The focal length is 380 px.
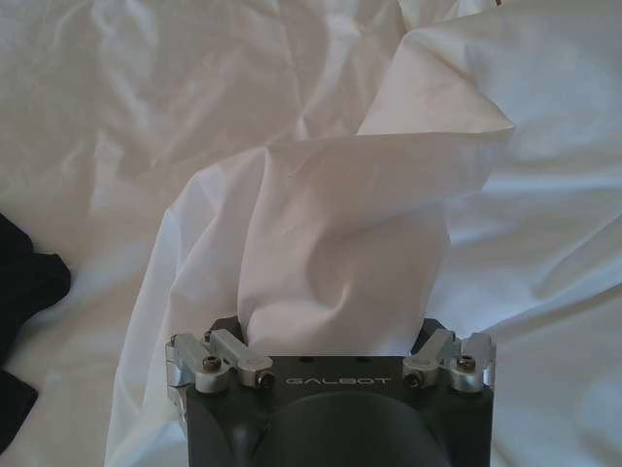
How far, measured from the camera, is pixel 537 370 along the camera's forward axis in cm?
23.0

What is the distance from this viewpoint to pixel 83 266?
1.160 ft

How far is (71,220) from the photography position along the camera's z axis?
380 millimetres

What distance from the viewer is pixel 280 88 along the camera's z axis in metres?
0.47

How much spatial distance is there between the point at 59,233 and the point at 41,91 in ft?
0.67

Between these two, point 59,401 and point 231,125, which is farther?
point 231,125

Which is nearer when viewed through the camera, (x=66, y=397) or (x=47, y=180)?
(x=66, y=397)

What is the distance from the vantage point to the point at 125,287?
337 millimetres

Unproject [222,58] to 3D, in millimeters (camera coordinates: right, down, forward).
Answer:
(-108, -229, 488)

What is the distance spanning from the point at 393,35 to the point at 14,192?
18.45 inches

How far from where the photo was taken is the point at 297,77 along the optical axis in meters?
0.47

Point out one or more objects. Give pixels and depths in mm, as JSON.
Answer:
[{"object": "shirt", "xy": [24, 282], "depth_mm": 318}]

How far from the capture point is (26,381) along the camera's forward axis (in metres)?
0.31

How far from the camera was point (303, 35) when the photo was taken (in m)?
0.51

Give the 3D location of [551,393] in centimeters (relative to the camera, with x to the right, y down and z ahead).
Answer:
(14.6, 9.4, 22.5)

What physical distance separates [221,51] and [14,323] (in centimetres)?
38.6

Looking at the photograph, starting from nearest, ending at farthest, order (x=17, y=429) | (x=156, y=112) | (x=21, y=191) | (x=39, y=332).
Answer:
(x=17, y=429)
(x=39, y=332)
(x=21, y=191)
(x=156, y=112)

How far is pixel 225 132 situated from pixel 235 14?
0.708ft
